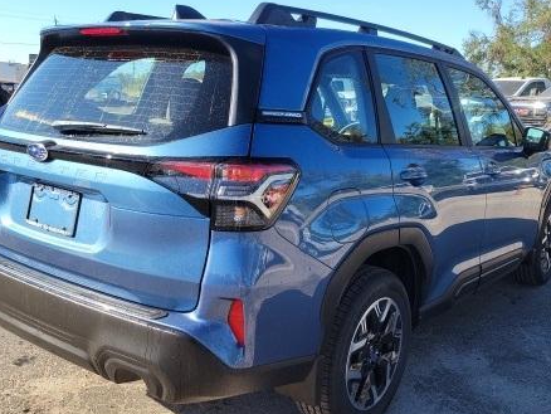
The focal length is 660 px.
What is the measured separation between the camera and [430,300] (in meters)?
3.49

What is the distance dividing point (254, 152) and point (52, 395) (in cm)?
185

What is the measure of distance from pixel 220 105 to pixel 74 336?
106 cm

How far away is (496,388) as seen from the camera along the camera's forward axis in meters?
3.61

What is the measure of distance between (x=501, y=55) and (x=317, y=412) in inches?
1750

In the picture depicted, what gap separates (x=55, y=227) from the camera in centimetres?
276

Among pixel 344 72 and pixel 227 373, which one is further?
pixel 344 72

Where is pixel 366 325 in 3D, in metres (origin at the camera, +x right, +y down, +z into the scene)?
(0.42, 0.54, 2.99)

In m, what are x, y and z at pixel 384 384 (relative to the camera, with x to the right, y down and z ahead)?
(0.53, 0.86, 3.17)

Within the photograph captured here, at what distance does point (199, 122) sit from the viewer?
2451 millimetres

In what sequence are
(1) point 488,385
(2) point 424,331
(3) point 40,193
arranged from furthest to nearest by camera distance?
(2) point 424,331 > (1) point 488,385 > (3) point 40,193

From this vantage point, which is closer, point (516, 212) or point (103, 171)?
point (103, 171)

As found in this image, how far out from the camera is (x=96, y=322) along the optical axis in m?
2.51

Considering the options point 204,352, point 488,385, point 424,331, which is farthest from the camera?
point 424,331

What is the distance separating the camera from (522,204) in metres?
4.53

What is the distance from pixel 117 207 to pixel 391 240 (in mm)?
1233

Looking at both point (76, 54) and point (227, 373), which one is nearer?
point (227, 373)

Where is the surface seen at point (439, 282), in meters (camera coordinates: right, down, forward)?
(0.90, 0.41, 3.54)

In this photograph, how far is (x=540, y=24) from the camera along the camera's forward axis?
101 ft

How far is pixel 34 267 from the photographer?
2.86 m

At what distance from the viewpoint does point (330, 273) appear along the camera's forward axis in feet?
8.67

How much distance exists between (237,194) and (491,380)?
2204 mm

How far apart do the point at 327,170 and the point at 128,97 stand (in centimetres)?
87
